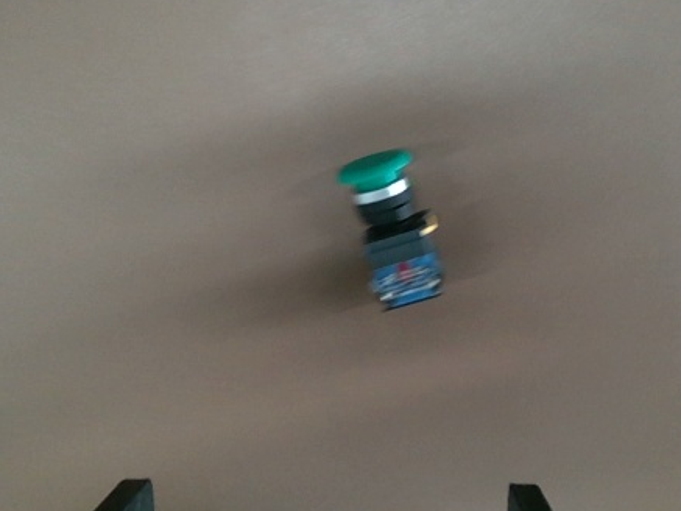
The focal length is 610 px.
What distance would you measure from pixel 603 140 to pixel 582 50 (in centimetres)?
4.8

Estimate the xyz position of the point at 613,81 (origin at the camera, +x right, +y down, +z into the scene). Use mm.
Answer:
(140, -89, 304)

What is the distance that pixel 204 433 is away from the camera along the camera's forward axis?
38.9cm

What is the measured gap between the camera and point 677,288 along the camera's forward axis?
1.091 ft

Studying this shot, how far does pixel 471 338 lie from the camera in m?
0.35

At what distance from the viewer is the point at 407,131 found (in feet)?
1.05

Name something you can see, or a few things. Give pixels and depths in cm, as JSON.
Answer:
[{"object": "green button", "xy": [395, 232], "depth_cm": 31.0}]

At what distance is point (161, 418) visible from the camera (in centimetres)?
38.8

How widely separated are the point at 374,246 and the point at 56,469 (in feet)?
0.89

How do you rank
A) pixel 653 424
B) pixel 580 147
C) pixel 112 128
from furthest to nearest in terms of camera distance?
pixel 653 424, pixel 112 128, pixel 580 147

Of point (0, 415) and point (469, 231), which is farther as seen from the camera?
point (0, 415)

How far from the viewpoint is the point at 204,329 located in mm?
366

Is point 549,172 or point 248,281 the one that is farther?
point 248,281

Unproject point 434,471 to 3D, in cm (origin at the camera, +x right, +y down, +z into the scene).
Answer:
(6.1, 14.0, 38.3)

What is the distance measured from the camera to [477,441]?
37.3 cm

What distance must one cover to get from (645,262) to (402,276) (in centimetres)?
14.0

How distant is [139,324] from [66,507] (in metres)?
0.15

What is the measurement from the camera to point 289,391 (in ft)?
1.23
